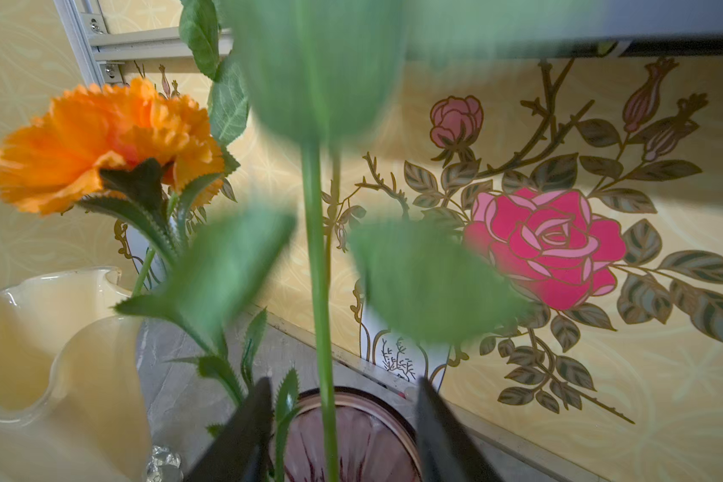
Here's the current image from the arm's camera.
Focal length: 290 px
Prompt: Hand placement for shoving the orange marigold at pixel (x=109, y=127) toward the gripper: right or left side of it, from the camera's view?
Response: Left.

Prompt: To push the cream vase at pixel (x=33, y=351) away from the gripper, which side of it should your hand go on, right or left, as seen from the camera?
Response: Right.

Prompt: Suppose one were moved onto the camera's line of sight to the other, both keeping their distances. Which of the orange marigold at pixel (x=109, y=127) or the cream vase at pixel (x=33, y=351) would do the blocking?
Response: The orange marigold.

